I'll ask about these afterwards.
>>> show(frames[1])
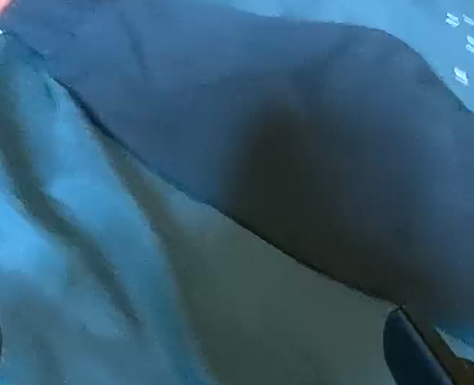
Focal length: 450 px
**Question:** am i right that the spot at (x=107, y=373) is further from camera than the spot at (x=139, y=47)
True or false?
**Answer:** false

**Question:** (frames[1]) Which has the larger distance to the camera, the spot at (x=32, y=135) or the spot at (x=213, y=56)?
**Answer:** The spot at (x=213, y=56) is the more distant one.

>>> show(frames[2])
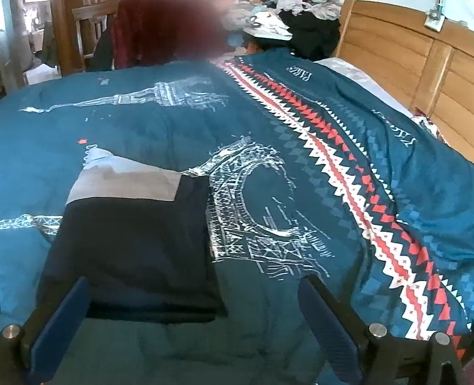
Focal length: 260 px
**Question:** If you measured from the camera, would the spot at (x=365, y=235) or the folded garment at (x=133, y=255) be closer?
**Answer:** The folded garment at (x=133, y=255) is closer to the camera.

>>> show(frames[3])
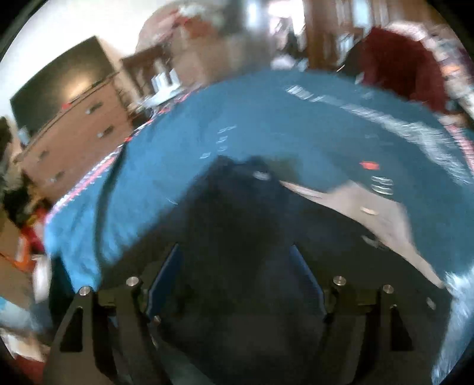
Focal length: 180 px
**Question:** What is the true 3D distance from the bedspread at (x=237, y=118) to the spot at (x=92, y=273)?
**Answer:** About 51.4 cm.

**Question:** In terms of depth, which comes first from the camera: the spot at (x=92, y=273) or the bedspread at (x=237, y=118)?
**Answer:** The spot at (x=92, y=273) is in front.

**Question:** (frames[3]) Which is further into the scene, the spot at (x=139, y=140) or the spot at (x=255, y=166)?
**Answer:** That's the spot at (x=139, y=140).

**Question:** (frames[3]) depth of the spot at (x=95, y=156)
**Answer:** I'd estimate 90.6 cm.

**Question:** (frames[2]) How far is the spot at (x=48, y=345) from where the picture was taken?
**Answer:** Depth: 5.7 cm.

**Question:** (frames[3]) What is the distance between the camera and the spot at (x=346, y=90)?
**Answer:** About 54.0 cm from the camera.

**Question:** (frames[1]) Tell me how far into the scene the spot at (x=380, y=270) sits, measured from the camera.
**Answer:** 17.6 cm.

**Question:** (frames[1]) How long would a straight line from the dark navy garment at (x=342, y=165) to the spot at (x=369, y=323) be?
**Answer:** The distance is about 8.1 cm.

